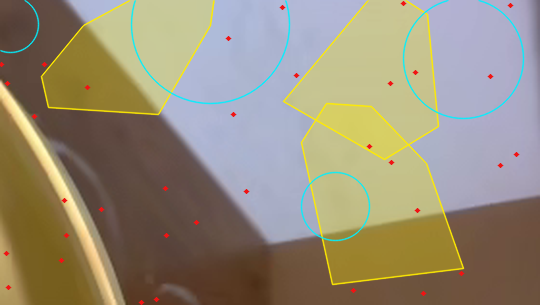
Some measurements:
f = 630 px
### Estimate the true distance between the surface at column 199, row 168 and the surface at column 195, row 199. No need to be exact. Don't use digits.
five centimetres

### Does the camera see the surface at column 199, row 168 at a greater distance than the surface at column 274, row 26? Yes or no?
yes

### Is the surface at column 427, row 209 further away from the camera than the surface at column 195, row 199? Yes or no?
yes

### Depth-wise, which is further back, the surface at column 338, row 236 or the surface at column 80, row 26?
the surface at column 338, row 236

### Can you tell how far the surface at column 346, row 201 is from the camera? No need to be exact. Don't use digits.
eighty-three centimetres

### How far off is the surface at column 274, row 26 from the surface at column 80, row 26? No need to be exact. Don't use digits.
eighteen centimetres

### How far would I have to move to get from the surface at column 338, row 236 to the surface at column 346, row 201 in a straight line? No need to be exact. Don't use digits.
six centimetres

